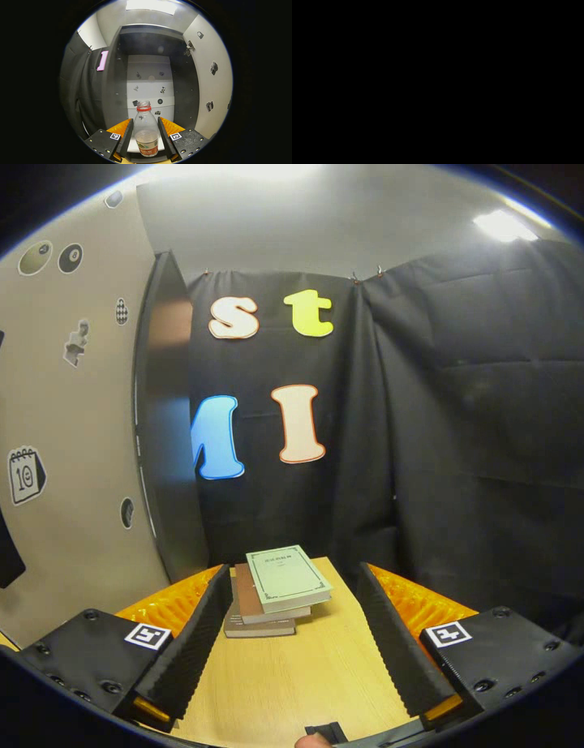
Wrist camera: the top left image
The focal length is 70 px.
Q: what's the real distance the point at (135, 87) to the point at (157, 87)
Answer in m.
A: approximately 0.159 m
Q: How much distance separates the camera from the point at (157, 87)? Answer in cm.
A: approximately 52.1 cm
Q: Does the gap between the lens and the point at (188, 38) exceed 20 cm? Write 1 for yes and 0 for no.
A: 1
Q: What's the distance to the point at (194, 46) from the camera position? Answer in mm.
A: approximately 243 mm
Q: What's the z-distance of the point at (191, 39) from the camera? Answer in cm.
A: approximately 24.0 cm
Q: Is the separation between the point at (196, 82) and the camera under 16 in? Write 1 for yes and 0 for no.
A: 1
